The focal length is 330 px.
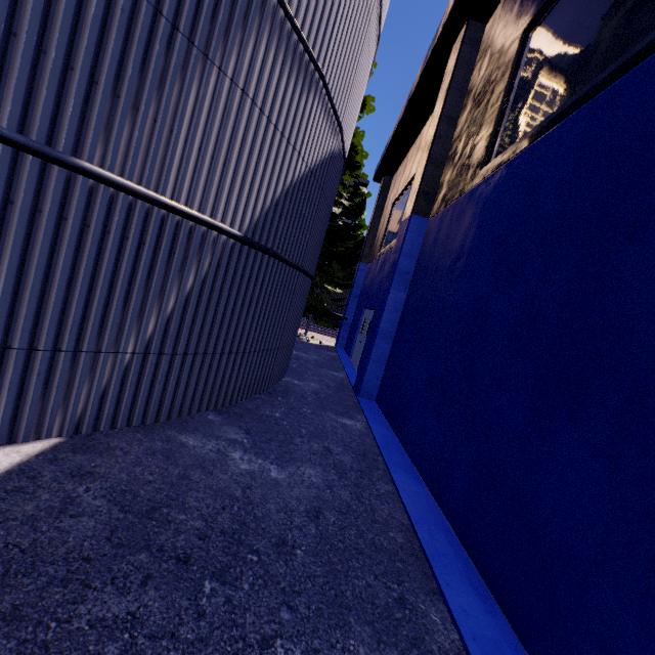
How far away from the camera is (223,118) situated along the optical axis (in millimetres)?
4117

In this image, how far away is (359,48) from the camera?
675 cm

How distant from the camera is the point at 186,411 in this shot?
194 inches

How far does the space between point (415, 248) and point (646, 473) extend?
7.23 metres

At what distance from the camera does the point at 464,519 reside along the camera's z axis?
3.67m

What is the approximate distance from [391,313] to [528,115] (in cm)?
487

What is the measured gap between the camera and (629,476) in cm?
211

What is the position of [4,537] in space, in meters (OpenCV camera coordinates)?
(-2.25, 1.47, 2.28)

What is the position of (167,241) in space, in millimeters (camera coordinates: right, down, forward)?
(-1933, -1044, 3953)

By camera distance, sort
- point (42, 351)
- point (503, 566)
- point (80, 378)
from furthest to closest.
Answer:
1. point (80, 378)
2. point (42, 351)
3. point (503, 566)

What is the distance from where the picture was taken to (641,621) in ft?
6.06

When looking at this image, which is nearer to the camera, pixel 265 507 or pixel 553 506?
pixel 553 506

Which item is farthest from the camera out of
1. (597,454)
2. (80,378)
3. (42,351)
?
(80,378)

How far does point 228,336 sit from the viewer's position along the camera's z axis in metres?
5.29

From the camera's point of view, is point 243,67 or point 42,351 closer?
point 42,351

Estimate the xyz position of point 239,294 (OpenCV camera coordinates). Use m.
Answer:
(-1.40, -0.53, 5.25)

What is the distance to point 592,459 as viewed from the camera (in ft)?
7.86

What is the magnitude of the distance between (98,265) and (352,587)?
389cm

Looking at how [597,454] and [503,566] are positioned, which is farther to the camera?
[503,566]

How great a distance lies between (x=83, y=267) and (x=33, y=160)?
980mm

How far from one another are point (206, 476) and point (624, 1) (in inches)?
275

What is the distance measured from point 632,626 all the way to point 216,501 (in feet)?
10.4

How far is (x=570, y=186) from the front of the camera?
11.3ft
